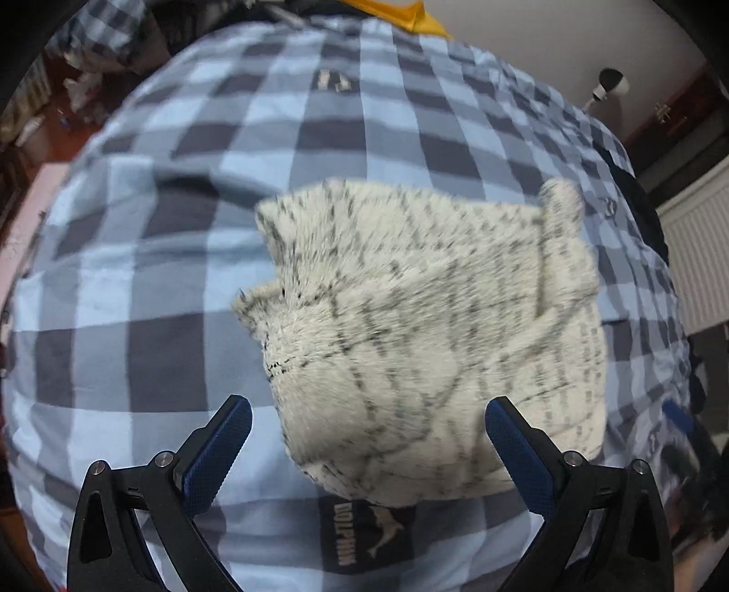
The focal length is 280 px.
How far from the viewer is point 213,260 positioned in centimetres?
20.5

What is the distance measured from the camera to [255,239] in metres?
0.213

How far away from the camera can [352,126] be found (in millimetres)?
290

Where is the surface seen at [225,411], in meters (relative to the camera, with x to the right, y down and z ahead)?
(-0.053, 0.035, 0.088)

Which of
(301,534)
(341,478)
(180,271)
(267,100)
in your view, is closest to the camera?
(341,478)

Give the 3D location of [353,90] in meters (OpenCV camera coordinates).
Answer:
(-0.024, -0.334, 0.320)

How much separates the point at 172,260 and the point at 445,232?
0.217 meters

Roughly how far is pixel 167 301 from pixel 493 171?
1.359 ft

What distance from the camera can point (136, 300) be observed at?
7.02 inches

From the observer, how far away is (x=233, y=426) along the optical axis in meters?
0.088

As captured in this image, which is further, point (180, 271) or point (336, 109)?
point (336, 109)

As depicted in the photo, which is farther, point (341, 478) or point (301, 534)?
point (301, 534)

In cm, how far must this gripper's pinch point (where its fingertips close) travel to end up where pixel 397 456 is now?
3.7

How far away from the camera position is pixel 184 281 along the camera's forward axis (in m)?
0.195

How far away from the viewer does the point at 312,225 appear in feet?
0.464

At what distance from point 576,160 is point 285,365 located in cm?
73.8

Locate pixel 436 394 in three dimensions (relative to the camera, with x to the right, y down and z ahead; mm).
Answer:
(31, 37, 124)

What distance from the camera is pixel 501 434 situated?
0.090m

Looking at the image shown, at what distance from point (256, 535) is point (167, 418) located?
0.372ft

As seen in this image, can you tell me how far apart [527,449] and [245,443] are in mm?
183

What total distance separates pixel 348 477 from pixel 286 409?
49 mm

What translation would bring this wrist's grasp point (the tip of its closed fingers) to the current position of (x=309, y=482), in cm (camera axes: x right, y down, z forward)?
(-4.5, 9.1, 5.0)

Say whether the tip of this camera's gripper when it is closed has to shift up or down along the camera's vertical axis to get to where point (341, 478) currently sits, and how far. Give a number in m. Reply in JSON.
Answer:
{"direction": "down", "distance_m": 0.049}

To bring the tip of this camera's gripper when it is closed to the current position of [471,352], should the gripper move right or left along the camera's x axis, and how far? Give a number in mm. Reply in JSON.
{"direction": "right", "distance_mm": 50}

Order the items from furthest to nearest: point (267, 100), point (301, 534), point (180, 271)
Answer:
point (267, 100)
point (180, 271)
point (301, 534)

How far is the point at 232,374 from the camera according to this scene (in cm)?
18.8
